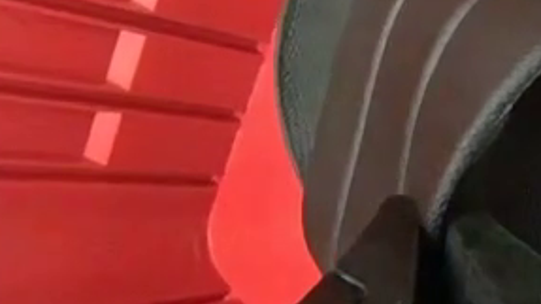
How far into the scene is pixel (200, 246), counting from the camera? Report lengths in cm.
27.3
Which lies at the greater depth: pixel (426, 246) or pixel (12, 51)?
pixel (12, 51)
Which one is deeper in the image, pixel (432, 278) or pixel (253, 50)?
pixel (253, 50)
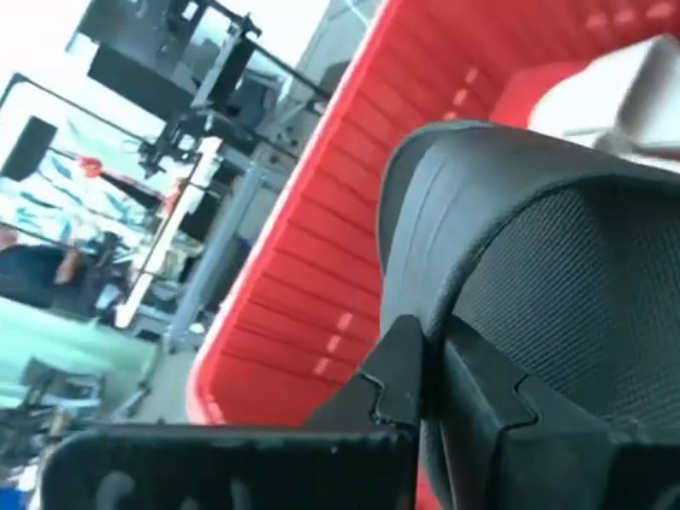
How far into the scene is pixel (221, 57), counting from the camera? Report lengths in cm.
318.4
Which lies at the greater depth: pixel (352, 363) or pixel (325, 162)?
pixel (352, 363)
Which one is deeper in the image, pixel (235, 228) or pixel (635, 89)?
pixel (235, 228)
